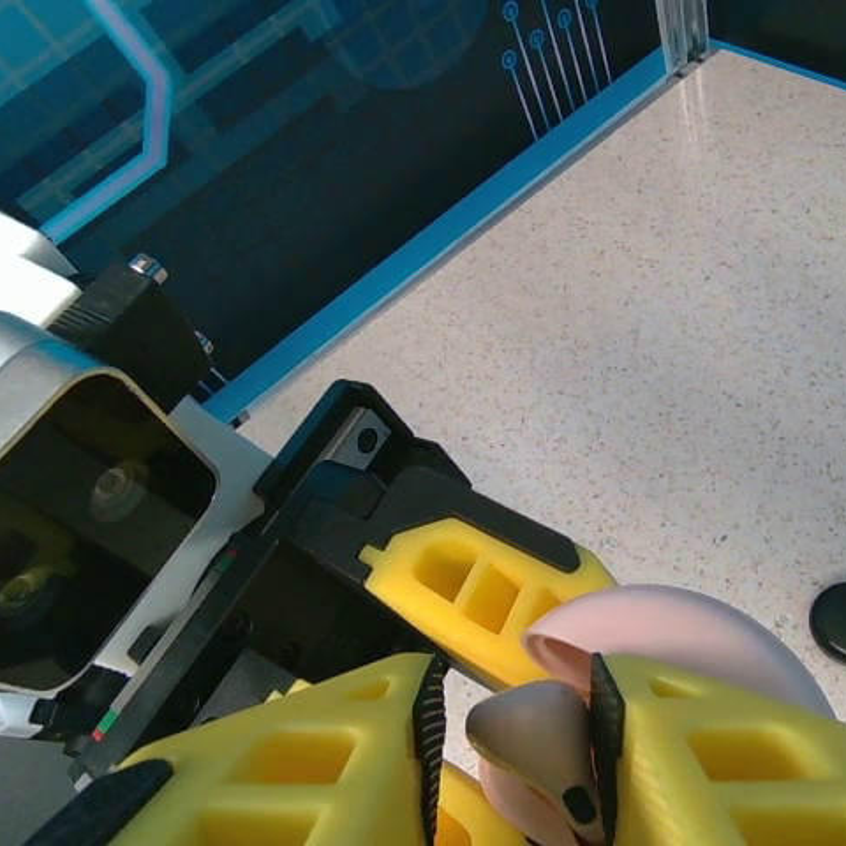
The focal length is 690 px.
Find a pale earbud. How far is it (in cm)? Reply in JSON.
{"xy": [529, 730], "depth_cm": 8.7}
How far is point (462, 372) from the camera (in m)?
0.612
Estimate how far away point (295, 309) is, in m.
0.724
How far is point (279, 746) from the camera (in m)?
0.069
